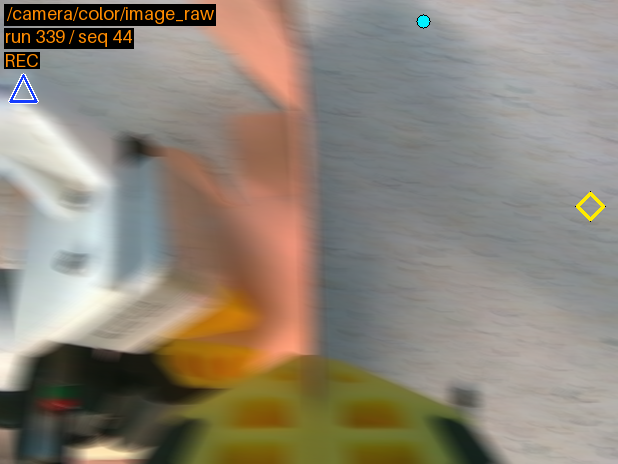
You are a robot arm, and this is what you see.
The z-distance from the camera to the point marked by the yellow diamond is 20.2 centimeters.
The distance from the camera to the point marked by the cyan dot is 22.2 centimeters.
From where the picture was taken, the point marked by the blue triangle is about 9.0 centimeters away.
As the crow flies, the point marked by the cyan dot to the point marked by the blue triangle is 21.1 centimeters.
